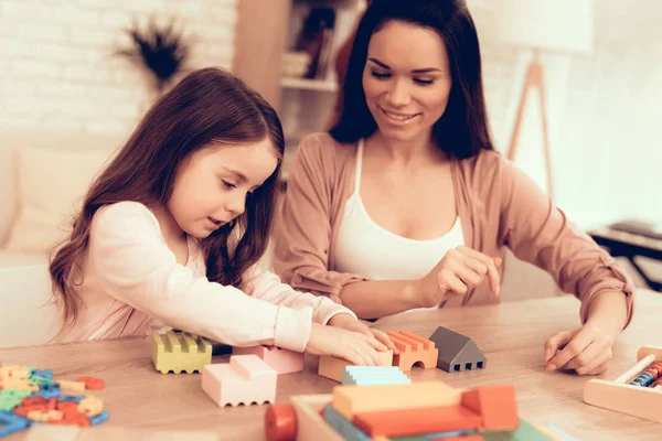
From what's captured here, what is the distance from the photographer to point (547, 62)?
398 centimetres

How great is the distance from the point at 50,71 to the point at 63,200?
30.3 inches

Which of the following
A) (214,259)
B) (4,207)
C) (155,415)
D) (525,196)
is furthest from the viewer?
(4,207)

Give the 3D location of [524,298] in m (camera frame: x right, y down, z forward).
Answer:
(0.60, 0.24, 2.40)

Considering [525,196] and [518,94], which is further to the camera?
[518,94]

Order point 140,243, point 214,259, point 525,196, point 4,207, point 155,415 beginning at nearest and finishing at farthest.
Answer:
point 155,415 < point 140,243 < point 214,259 < point 525,196 < point 4,207

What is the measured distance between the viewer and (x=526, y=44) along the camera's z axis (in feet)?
10.9

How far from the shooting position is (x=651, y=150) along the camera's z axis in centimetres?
353

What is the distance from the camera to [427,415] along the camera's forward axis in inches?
31.2

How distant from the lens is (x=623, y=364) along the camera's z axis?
1.36m

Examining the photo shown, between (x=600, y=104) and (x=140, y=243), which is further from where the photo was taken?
(x=600, y=104)

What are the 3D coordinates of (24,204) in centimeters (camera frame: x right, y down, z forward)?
(-116, -6, 292)

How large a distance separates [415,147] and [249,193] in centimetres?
51

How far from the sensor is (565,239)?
1.71 m

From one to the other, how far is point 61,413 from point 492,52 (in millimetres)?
3834

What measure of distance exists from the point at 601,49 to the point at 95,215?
10.4 ft

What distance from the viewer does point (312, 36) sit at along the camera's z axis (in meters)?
3.74

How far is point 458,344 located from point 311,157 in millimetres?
693

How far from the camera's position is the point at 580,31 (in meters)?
3.30

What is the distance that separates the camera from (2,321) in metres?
2.03

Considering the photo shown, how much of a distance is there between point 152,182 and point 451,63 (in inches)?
28.2

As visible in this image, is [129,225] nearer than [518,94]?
Yes

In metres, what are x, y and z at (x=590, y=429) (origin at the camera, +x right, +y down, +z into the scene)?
(0.35, 0.28, 1.03)
